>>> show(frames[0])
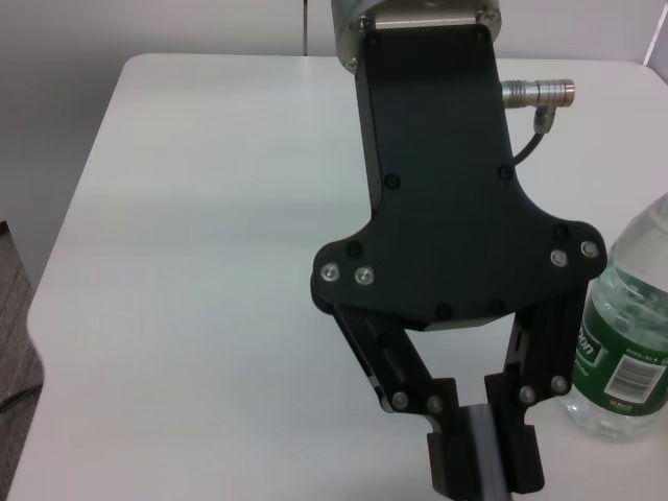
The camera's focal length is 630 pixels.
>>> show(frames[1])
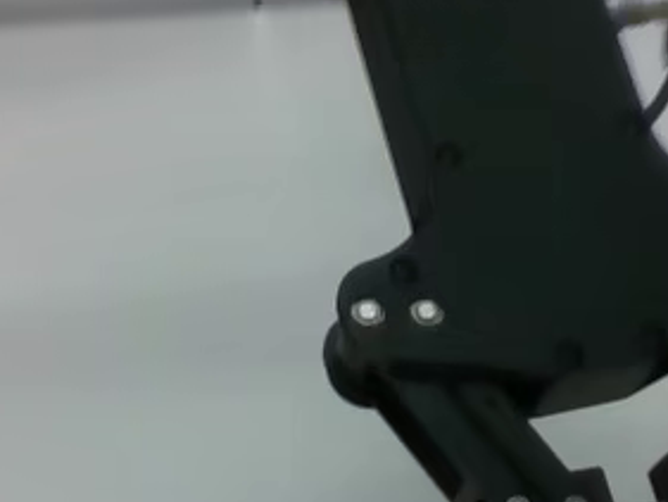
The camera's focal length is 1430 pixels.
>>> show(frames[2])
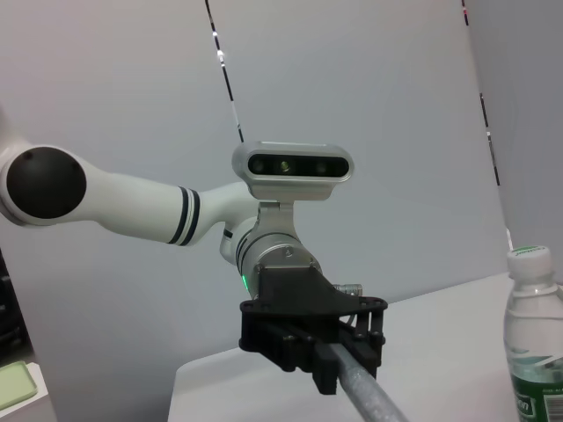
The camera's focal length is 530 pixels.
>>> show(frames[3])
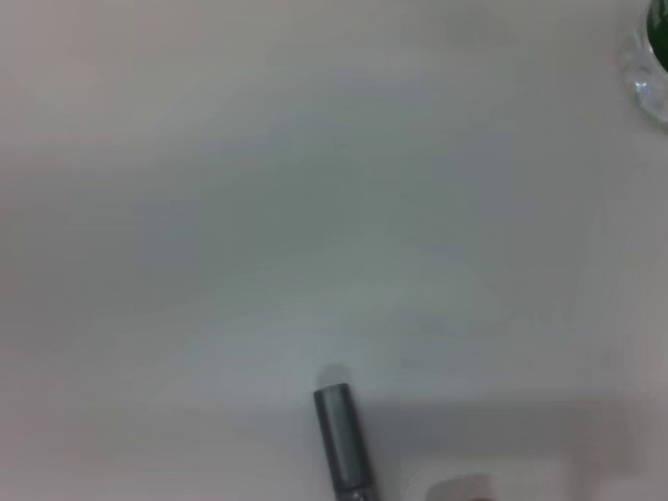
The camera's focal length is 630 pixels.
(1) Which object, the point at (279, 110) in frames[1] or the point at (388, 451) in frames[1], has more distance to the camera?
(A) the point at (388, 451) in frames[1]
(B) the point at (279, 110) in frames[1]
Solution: B
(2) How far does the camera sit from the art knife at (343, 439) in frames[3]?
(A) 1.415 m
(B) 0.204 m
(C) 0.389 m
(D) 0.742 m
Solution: B
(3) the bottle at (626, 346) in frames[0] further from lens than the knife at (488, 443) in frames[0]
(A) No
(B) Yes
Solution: B
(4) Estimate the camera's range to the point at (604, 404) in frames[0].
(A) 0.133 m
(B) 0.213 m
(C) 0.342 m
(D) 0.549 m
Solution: C
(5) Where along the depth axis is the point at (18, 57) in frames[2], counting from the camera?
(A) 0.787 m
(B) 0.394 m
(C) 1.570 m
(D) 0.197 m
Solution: A
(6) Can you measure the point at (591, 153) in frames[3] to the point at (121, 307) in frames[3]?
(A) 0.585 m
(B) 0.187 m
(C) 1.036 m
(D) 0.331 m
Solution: B
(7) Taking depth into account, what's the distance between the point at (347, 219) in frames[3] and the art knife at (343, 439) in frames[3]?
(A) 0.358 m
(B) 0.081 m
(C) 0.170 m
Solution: B
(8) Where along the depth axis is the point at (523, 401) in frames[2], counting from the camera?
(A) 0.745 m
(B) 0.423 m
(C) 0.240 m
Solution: B
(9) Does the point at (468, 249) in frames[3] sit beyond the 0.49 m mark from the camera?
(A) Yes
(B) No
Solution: B
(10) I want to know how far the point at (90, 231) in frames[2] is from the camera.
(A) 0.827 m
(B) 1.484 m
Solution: A
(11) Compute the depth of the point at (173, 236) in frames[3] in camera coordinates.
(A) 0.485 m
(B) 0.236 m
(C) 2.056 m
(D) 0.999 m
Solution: B
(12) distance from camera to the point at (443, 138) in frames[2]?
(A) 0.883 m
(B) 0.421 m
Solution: A
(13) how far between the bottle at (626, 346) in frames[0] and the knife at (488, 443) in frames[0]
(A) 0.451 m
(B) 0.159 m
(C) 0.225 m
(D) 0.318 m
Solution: B
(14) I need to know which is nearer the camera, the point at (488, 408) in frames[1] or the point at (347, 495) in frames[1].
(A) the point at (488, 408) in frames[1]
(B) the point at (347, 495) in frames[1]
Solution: A
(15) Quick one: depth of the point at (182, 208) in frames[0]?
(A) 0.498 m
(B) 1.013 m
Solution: A
